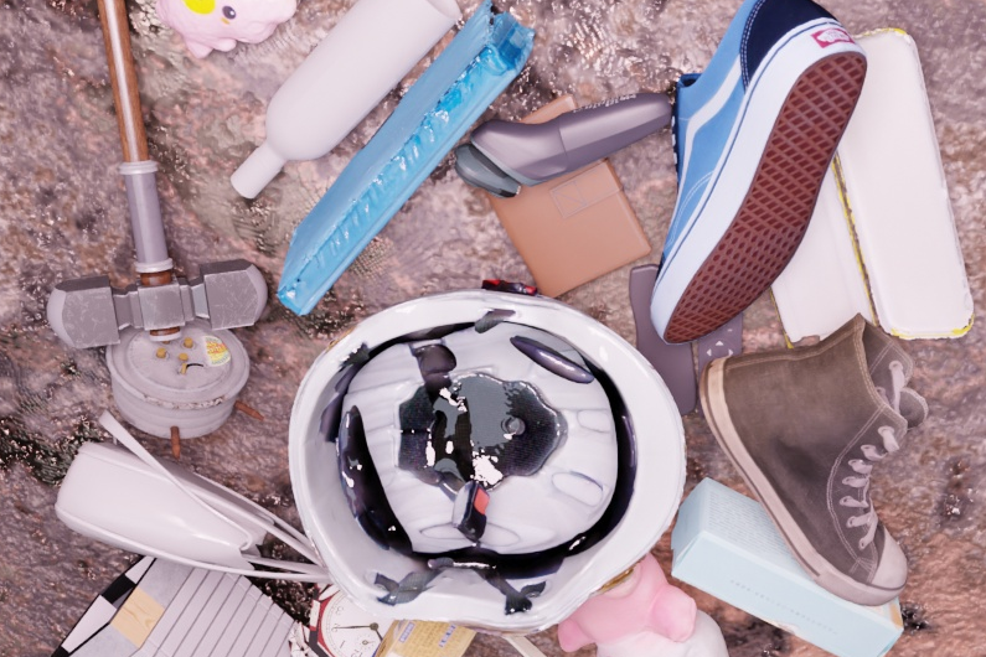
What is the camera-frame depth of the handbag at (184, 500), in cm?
90.6
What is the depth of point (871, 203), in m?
0.716
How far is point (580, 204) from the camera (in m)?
0.774
